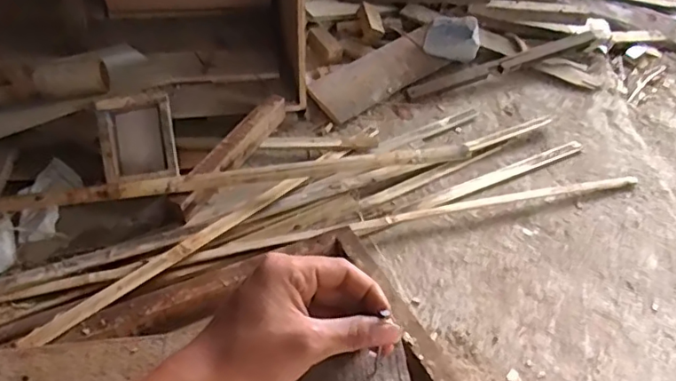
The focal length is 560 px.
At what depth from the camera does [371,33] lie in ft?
4.766

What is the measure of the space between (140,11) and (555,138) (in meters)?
1.061

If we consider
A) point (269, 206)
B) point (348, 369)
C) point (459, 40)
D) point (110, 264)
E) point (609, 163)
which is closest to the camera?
point (348, 369)

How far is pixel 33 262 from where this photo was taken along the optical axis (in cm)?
99.4

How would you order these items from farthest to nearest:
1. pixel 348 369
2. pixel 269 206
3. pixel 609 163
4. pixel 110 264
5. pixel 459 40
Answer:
1. pixel 459 40
2. pixel 609 163
3. pixel 269 206
4. pixel 110 264
5. pixel 348 369

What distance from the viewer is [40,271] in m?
0.935

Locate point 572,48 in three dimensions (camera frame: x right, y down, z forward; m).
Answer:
(0.613, -0.371, 1.467)

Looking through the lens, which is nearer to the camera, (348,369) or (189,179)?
(348,369)

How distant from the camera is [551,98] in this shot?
1.394 m

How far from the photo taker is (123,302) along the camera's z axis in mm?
867

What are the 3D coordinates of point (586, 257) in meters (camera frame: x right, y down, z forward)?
(0.466, 0.126, 1.053)

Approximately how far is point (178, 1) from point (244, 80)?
0.310m

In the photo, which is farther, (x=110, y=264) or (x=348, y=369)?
(x=110, y=264)

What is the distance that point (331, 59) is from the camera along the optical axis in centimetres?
142.5

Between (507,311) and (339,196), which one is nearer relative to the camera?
(507,311)

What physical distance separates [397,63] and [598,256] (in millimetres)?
646

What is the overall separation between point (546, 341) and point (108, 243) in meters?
0.786

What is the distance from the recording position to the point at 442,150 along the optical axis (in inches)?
44.39

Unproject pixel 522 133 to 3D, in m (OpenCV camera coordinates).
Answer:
(0.417, -0.129, 1.274)

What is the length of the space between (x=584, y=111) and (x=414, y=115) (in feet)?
1.383

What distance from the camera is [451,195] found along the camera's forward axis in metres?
1.142

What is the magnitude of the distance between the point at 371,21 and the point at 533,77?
437mm

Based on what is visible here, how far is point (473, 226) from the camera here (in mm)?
1087
